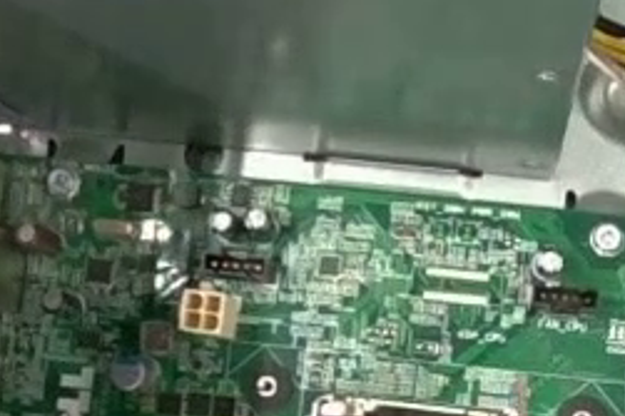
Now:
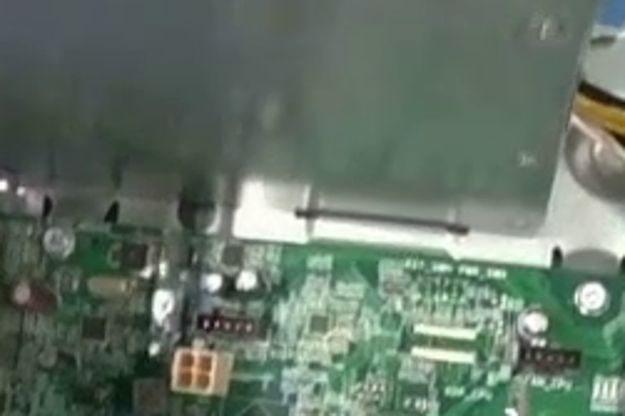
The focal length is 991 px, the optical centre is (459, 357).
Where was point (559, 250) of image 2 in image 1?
[572, 193]
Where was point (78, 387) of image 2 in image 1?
[83, 330]
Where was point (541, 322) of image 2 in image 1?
[556, 262]
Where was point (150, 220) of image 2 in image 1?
[157, 162]
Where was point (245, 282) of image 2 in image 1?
[254, 222]
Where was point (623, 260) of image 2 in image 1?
out of view
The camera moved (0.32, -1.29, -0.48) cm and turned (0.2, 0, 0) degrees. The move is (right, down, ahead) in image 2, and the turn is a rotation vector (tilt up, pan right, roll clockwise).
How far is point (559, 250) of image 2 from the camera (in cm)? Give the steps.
Match in image 1: (572, 193)
Lens distortion: small
With the camera's turn undone = (572, 193) rotated by (-0.2, 0, 0) degrees = (572, 197)
Disparity in y = 197 - 250 = -53 px
Pixels from centre = 197 - 357 = -160 px
Depth = (focal length * move down - pixels from centre * move ahead) / disparity = (991 * (-1.29) - (-160) * (-0.48)) / (-53) = (-1278.39 - 76.8) / (-53) = -1355.19 / (-53) = 25.6 cm
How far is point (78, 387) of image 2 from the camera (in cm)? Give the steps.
Match in image 1: (83, 330)
Lens distortion: small
With the camera's turn undone = (83, 330) rotated by (-0.2, 0, 0) degrees = (83, 333)
Disparity in y = 333 - 387 = -54 px
Pixels from centre = 333 - 357 = -24 px
Depth = (focal length * move down - pixels from centre * move ahead) / disparity = (991 * (-1.29) - (-24) * (-0.48)) / (-54) = (-1278.39 - 11.52) / (-54) = -1289.91 / (-54) = 23.9 cm
